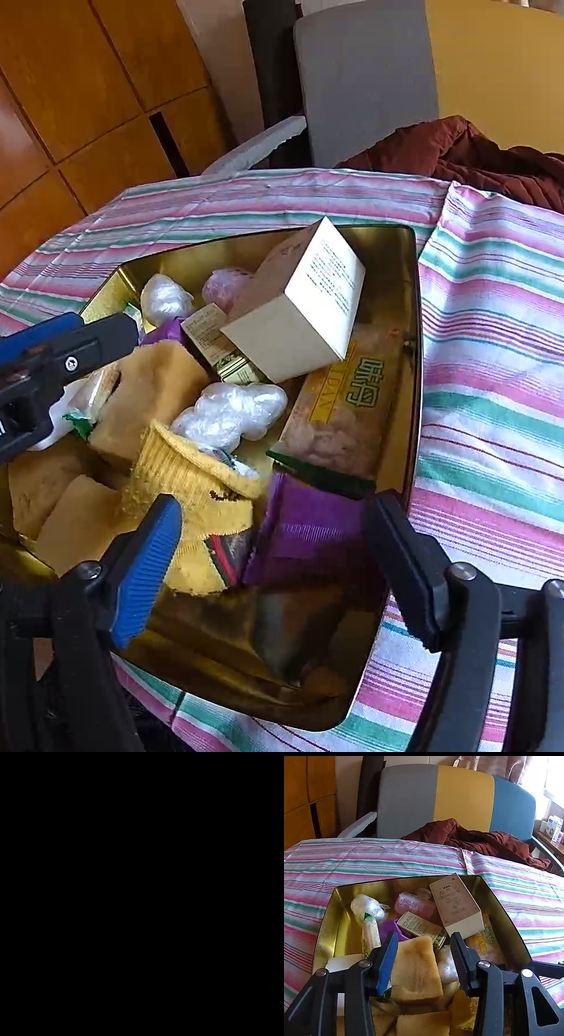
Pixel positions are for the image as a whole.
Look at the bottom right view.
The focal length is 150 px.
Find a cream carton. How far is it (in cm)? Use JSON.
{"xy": [456, 905], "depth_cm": 19.9}
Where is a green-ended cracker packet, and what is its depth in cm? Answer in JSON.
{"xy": [370, 935], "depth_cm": 17.0}
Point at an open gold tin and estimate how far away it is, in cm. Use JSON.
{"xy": [327, 925], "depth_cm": 18.9}
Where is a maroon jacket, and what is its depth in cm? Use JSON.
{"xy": [473, 837], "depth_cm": 56.3}
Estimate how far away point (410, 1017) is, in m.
0.115
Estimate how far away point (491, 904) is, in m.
0.242
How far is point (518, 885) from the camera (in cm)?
35.8
